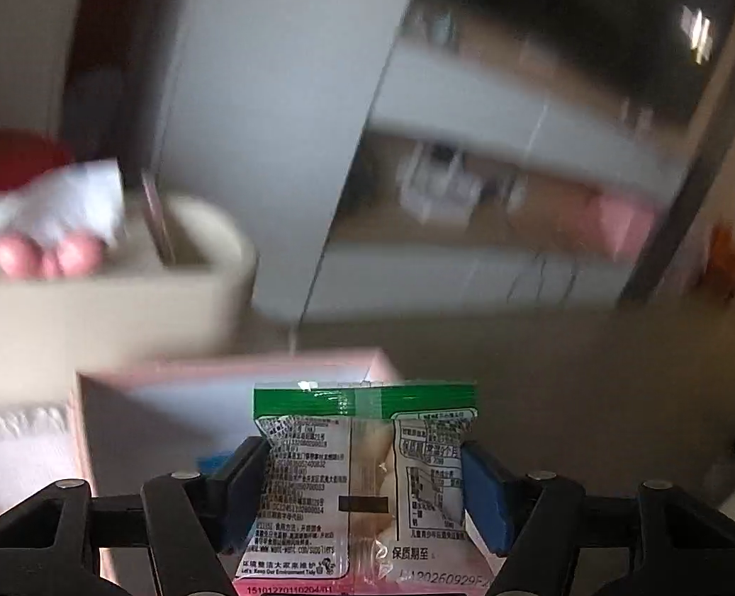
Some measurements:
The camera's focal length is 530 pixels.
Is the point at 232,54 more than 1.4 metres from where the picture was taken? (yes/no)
No
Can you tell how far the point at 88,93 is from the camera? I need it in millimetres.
I'd say 977 millimetres.
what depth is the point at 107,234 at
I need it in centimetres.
Roughly 29.9 centimetres from the viewpoint.
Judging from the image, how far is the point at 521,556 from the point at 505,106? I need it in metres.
It's about 1.398 metres.
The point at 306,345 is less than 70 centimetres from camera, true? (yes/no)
No
